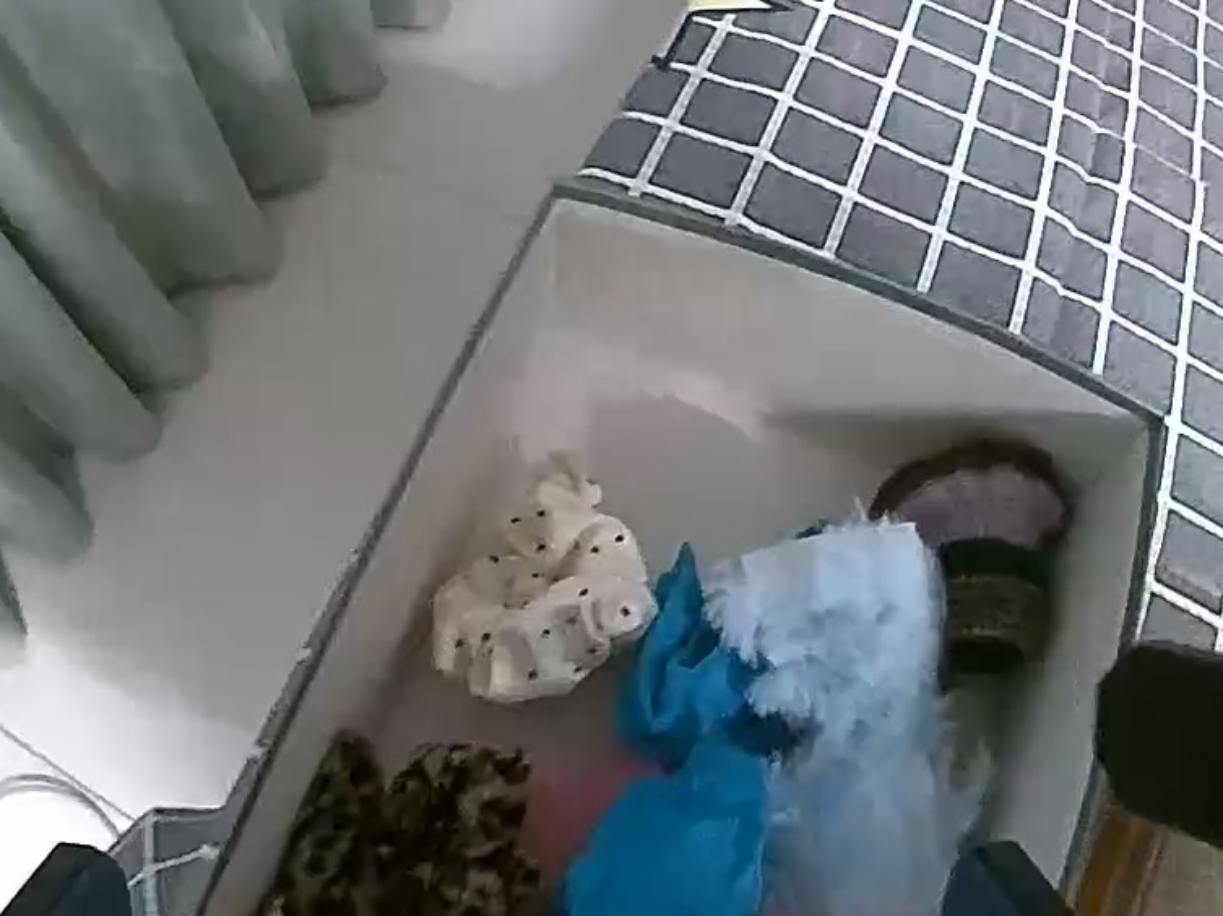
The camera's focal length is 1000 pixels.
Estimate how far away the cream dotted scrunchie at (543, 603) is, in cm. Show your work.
True size ≈ 6.9 cm
Edge pixels: (452, 676), (620, 520)
Size in pixels = √((620 - 452)² + (676 - 520)²) = 229 px
Depth = focal length × true size / size in pixels = 1000 × 6.9 / 229 = 30.1 cm
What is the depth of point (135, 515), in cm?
95.4
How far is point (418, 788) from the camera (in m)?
0.26
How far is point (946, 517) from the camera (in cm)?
29.8
